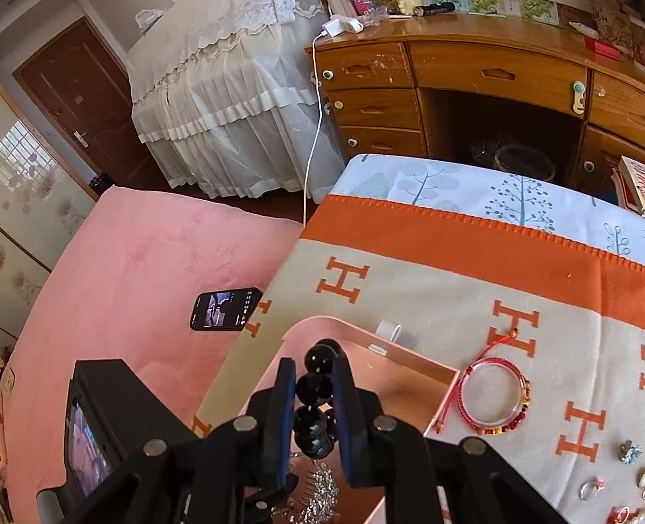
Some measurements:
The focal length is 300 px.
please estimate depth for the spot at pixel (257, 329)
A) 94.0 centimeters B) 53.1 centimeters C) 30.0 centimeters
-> C
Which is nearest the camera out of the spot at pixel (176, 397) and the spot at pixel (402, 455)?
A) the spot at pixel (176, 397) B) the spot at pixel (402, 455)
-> B
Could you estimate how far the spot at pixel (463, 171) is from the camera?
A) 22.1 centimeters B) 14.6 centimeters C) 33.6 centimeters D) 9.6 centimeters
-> C
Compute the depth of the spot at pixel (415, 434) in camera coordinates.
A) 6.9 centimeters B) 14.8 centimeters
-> A
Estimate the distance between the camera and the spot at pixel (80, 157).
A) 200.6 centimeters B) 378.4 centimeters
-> A
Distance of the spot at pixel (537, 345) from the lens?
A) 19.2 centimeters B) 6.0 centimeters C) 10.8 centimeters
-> A
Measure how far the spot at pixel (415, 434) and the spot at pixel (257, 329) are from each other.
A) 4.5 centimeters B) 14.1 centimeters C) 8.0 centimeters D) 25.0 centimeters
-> D
